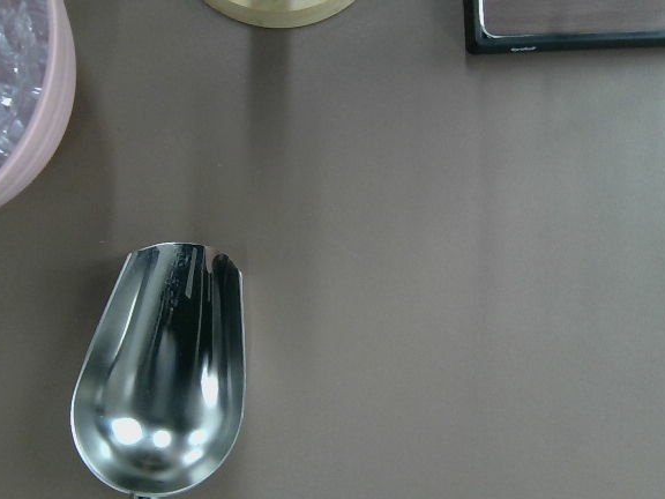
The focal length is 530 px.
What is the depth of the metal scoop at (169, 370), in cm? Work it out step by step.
Actual size ≈ 14.8 cm
Edge pixels: (127, 494), (211, 252)
Size in the image = √((211 − 127)² + (494 − 252)²) = 256 px
Distance = focal length × actual size / size in the image = 530 × 14.8 / 256 = 30.6 cm
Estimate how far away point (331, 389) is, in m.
0.35
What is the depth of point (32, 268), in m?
0.34
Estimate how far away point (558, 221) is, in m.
0.35
